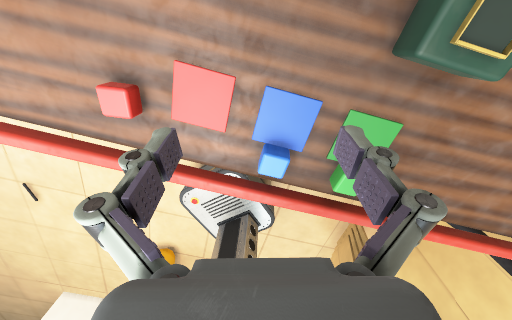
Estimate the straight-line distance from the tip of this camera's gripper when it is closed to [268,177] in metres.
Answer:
0.296

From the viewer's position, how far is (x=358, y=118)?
352 mm

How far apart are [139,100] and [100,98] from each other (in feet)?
0.176

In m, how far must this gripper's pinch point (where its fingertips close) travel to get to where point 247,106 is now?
0.232

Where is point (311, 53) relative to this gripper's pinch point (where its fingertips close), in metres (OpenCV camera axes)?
(0.083, -0.149, 0.172)

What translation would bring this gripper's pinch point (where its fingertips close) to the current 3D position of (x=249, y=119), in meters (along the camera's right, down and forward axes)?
(-0.013, -0.059, 0.229)

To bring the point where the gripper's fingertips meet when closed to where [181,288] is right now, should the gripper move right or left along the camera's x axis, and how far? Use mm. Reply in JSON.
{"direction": "left", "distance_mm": 18}

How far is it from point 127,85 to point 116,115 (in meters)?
0.052

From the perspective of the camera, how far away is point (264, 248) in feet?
5.423

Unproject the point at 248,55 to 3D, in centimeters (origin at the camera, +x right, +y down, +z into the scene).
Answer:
(-1.2, -16.2, 31.6)

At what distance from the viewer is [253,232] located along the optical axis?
3.483ft

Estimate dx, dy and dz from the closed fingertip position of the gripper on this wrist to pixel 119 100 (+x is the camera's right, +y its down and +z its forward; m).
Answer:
(-0.216, -0.080, 0.181)

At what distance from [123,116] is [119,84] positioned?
0.051m

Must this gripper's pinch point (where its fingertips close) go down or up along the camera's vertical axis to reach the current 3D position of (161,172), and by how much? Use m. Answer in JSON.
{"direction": "down", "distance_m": 0.021}

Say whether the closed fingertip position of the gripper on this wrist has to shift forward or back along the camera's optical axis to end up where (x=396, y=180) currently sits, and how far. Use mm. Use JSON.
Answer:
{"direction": "back", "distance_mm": 46}

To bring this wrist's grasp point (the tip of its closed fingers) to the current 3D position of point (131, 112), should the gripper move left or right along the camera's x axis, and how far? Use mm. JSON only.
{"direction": "left", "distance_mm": 205}

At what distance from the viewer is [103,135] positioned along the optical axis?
15.62 inches

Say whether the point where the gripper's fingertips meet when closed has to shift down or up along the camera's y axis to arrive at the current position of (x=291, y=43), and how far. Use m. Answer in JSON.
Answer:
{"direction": "up", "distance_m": 0.161}

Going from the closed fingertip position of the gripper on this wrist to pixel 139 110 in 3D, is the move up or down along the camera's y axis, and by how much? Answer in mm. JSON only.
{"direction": "up", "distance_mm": 72}

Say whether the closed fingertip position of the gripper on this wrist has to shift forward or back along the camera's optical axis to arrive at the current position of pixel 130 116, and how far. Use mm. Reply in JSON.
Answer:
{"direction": "forward", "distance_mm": 195}
